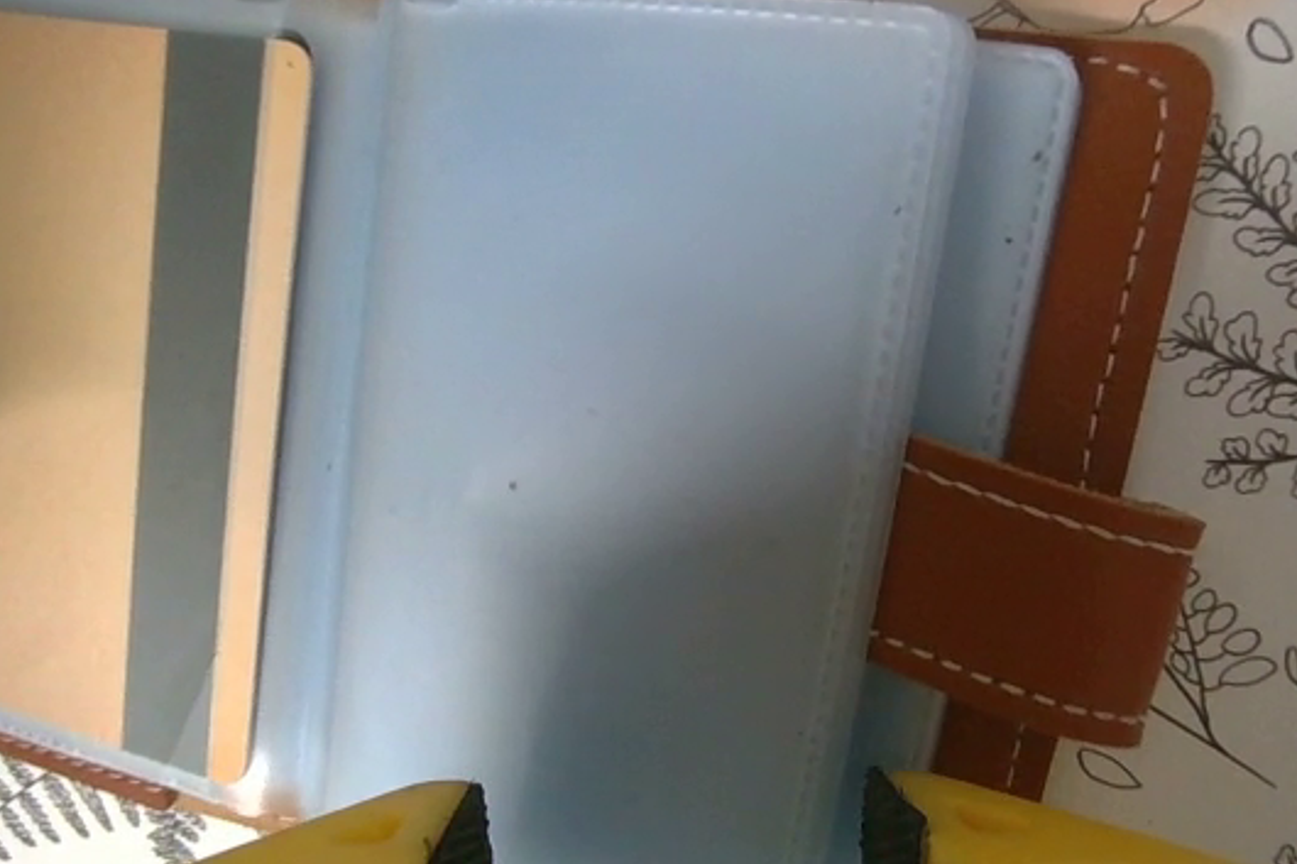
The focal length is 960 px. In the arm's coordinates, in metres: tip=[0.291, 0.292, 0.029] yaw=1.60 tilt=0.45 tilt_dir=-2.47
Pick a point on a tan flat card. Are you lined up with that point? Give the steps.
Tan flat card: at (72, 361)
Where the gripper would land: (683, 810)
Offset right in the picture: about -0.074 m
Offset up in the picture: about 0.047 m
Picture right, in the arm's axes = (cos(yaw), sin(yaw)) = (cos(1.60), sin(1.60)) = (-0.029, 1.000)
Picture up, in the arm's axes = (-sin(yaw), cos(yaw)) = (-1.000, -0.029)
Move = offset right * picture right + offset up * picture up = -0.074 * (-0.029, 1.000) + 0.047 * (-1.000, -0.029) = (-0.045, -0.075) m
Target = tip + move = (0.291, 0.292) + (-0.045, -0.075) = (0.246, 0.217) m
Length of the move = sqrt((-0.045)^2 + (-0.075)^2) = 0.087 m
Lined up (within 0.02 m)? 0.087 >= 0.02, so no
